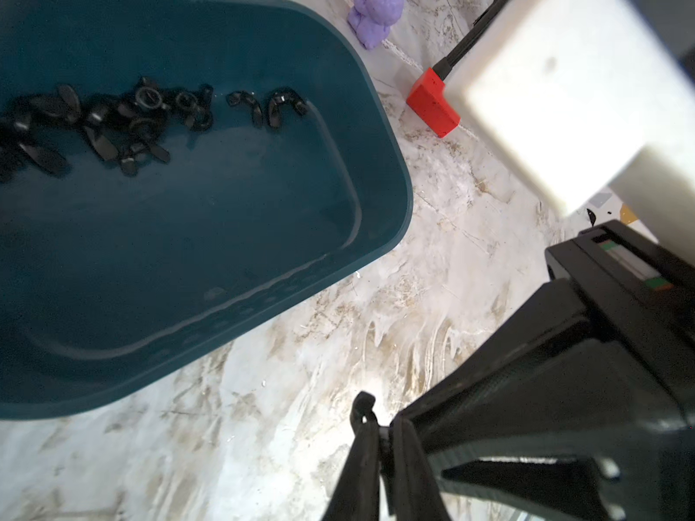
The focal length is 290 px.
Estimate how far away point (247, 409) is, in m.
0.20
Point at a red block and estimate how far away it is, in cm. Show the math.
Location: (425, 100)
Opposite edges: (416, 82), (457, 125)
Span in the image = √((457 − 416)² + (125 − 82)²) = 59 px
True span ≈ 5.9 cm
Distance from the camera = focal length × true span / span in the image = 290 × 5.9 / 59 = 29.0 cm
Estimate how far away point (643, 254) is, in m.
0.09
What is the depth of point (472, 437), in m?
0.08
